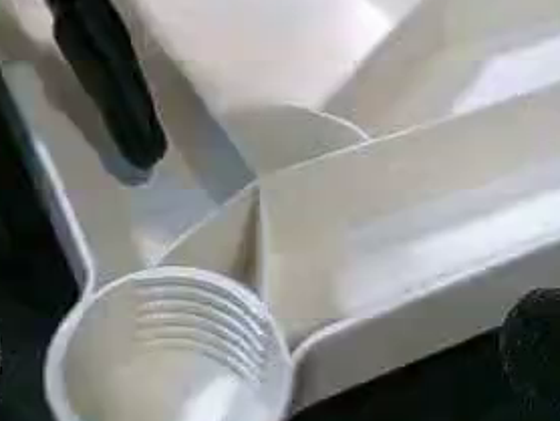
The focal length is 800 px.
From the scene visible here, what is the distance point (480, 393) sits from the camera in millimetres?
215

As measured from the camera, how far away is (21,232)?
0.776 ft

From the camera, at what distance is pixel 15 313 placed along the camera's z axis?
0.214 meters

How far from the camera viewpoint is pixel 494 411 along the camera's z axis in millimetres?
211

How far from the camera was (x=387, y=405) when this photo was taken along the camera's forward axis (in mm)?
209

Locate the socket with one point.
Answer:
[166,377]

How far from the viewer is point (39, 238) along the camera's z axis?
0.236 m

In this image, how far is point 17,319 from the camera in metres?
0.213
